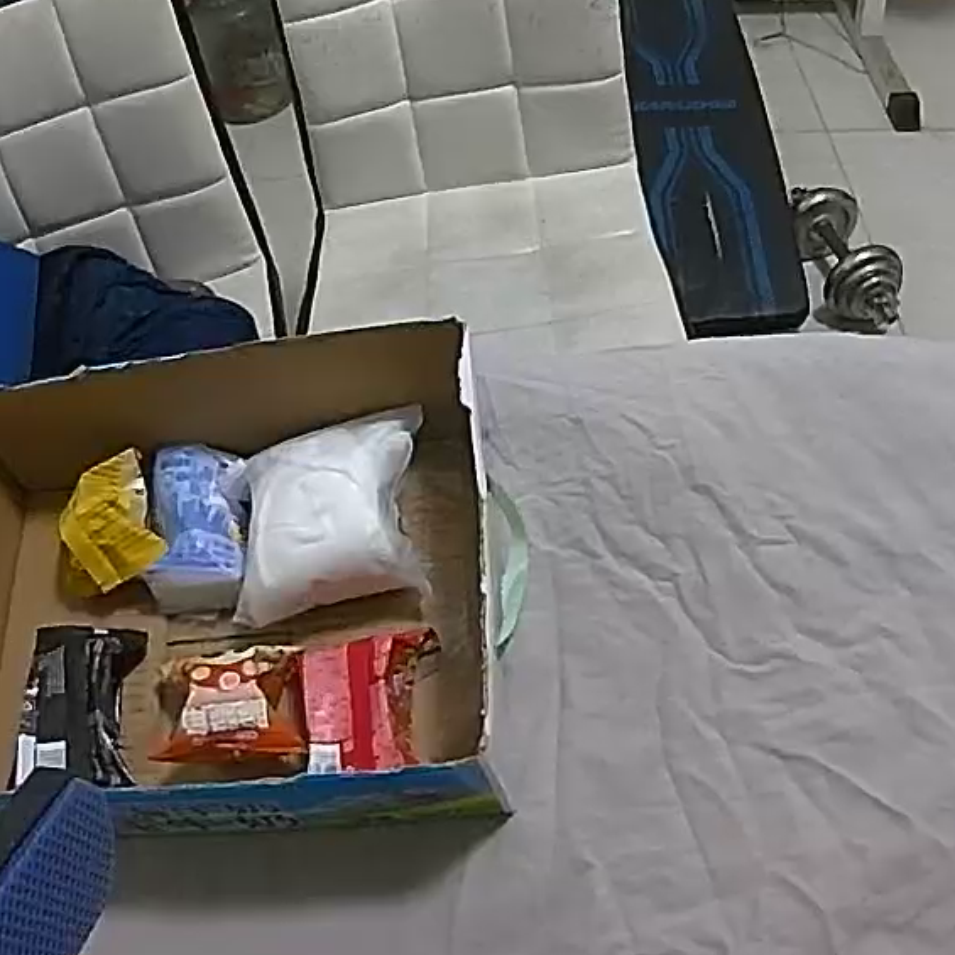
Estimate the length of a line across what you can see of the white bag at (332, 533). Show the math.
True span ≈ 9.7 cm
Opposite edges: (309, 433), (347, 598)
Span in pixels = √((347 - 309)² + (598 - 433)²) = 169 px
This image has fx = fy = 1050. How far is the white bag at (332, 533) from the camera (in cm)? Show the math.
Depth = focal length × true span / span in pixels = 1050 × 9.7 / 169 = 60.3 cm
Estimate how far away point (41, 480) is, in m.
0.642
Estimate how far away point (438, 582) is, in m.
0.590
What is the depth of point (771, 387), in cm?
65.0
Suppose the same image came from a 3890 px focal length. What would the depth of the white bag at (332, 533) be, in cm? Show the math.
Depth = focal length × true span / span in pixels = 3890 × 9.7 / 169 = 223.3 cm
